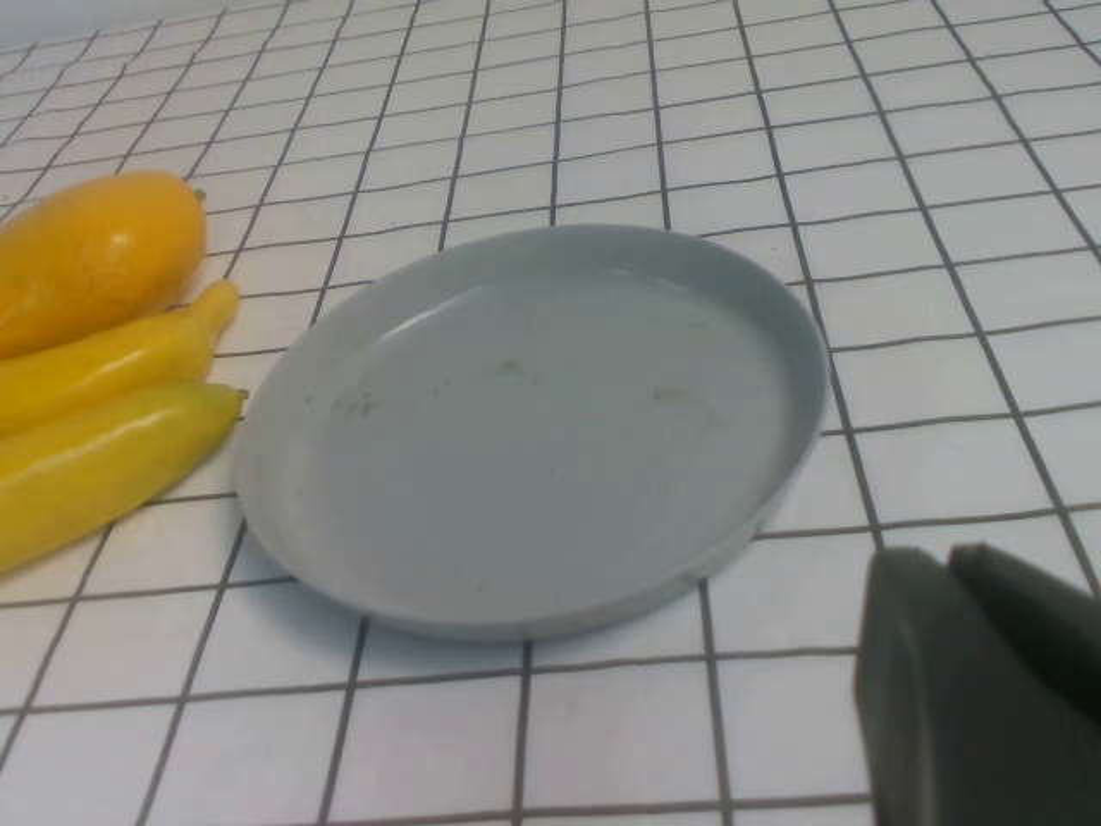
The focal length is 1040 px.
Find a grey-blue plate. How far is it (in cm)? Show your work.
Location: (535, 431)
Endpoints: (235, 471), (824, 398)
Size in the image = √((824 − 235)² + (471 − 398)²) = 594 px
Real size ≈ 19.0 cm
Distance from the camera = focal length × real size / size in the image = 1040 × 19.0 / 594 = 33.3 cm
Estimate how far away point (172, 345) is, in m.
0.394
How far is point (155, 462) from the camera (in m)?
0.354
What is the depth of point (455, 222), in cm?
46.9
